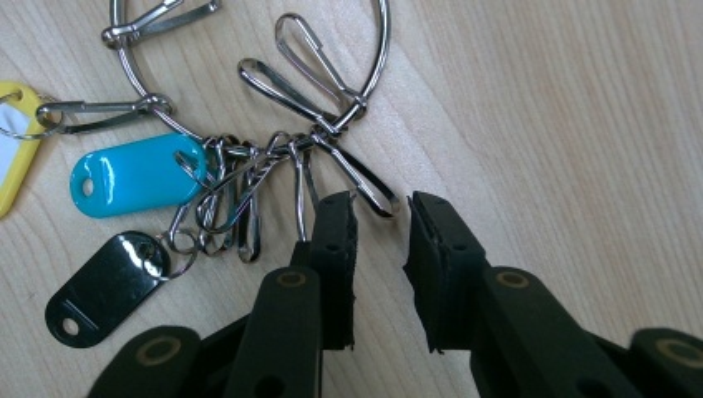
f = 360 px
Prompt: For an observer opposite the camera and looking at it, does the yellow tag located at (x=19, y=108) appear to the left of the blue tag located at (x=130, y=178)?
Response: no

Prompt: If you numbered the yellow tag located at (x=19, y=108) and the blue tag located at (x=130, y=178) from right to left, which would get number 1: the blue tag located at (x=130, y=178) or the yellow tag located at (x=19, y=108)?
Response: the blue tag

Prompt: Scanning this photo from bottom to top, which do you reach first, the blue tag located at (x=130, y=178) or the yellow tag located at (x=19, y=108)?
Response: the blue tag

